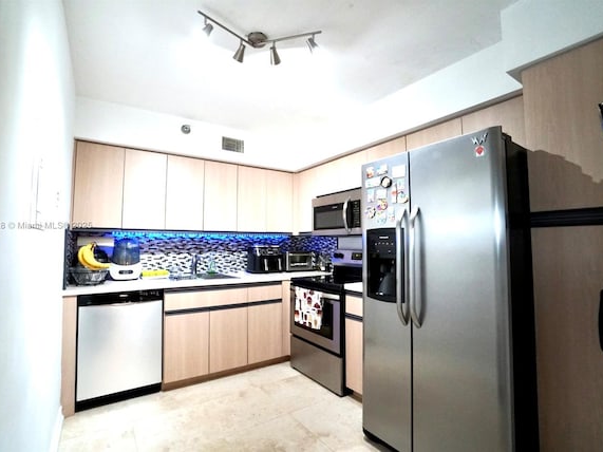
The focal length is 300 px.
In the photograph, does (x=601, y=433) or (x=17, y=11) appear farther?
(x=601, y=433)

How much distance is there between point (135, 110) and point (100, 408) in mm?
2616

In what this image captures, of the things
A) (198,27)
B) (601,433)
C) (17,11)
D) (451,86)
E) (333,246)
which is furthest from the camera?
(333,246)

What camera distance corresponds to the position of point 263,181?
371 centimetres

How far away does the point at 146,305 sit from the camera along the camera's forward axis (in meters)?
2.54

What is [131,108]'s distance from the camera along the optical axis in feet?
9.41

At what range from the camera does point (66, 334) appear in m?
2.23

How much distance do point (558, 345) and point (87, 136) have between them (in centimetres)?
364

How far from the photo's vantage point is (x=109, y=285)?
2505 mm

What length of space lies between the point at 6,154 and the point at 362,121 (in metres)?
2.70

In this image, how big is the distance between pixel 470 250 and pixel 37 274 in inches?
79.5

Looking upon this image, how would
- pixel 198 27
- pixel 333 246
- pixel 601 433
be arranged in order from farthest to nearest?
1. pixel 333 246
2. pixel 198 27
3. pixel 601 433

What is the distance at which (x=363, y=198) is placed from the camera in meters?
2.19

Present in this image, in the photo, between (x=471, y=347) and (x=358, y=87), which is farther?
(x=358, y=87)

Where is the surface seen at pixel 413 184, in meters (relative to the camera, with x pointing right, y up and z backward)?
(0.68, 0.25, -1.84)

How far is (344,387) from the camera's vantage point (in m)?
2.60

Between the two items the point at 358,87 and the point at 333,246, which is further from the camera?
the point at 333,246

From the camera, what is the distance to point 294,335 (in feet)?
10.4

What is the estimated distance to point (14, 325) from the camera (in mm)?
923

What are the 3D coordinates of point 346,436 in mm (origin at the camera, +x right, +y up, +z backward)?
(307, -1431, -2052)

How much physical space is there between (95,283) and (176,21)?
211 centimetres

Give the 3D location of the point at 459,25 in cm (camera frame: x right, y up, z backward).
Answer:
(95, 121, -184)

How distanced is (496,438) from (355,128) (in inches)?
102
